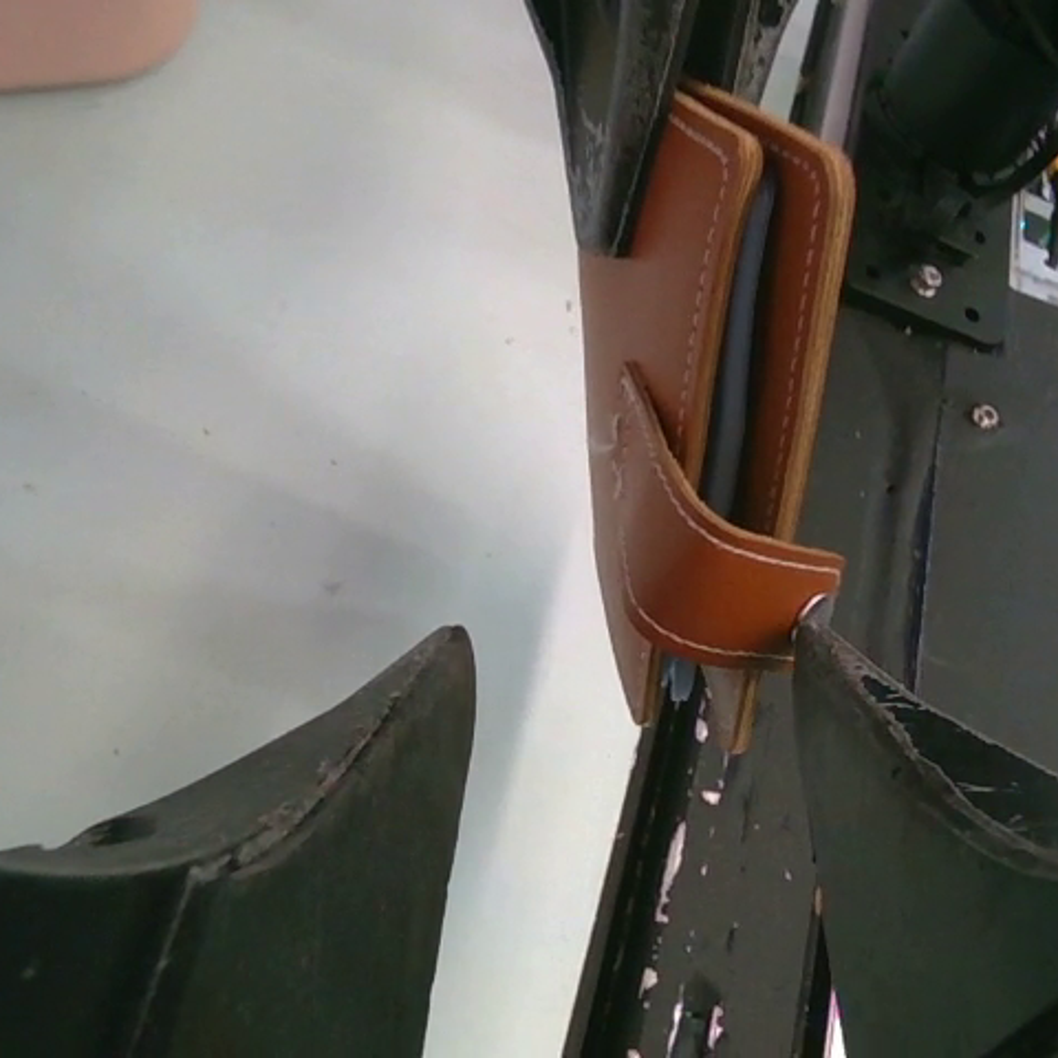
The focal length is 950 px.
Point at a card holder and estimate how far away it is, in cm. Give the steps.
Pixel: (710, 583)
Endpoints: (703, 670), (720, 92)
Apparent size = √((720 − 703)² + (670 − 92)²) = 578 px
Real size ≈ 8.1 cm
Depth = focal length × real size ÷ apparent size = 950 × 8.1 ÷ 578 = 13.3 cm
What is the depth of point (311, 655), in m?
0.233
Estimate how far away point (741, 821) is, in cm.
24.6
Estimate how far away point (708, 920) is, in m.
0.233
